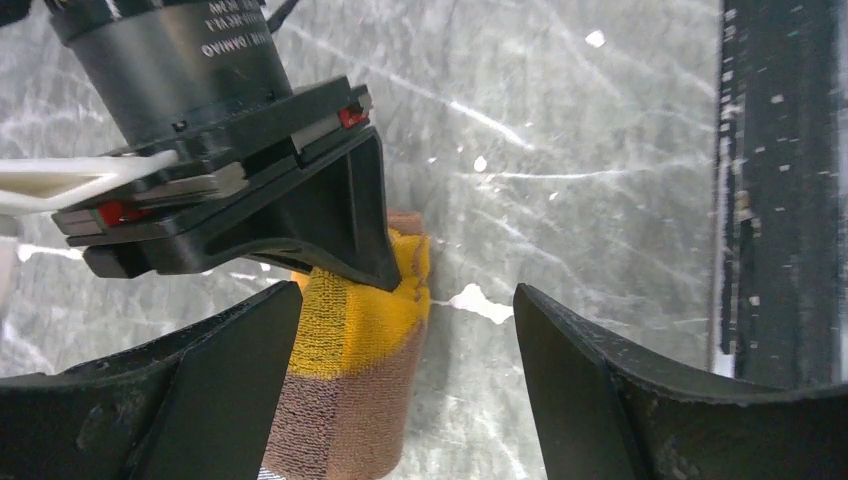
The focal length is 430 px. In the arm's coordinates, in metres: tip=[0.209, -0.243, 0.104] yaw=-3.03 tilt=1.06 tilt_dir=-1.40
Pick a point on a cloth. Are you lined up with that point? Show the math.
Cloth: pixel (340, 420)
Going straight down, the gripper lands at: (426, 300)
Gap right in the image ≈ -0.030 m
Gap up in the image ≈ -0.050 m
Image right, in the arm's axes = (cos(yaw), sin(yaw)) = (cos(-3.03), sin(-3.03)) = (-0.994, -0.111)
Image up, in the arm's axes = (-sin(yaw), cos(yaw)) = (0.111, -0.994)
Move = gap right × image right + gap up × image up = -0.030 × (-0.994, -0.111) + (-0.050) × (0.111, -0.994) = (0.024, 0.053) m
Goal = tip + move = (0.209, -0.243) + (0.024, 0.053) = (0.233, -0.190) m
Distance to move = √(0.024² + 0.053²) = 0.058 m
Lined up (within 0.02 m)? 0.058 ≥ 0.02, so no
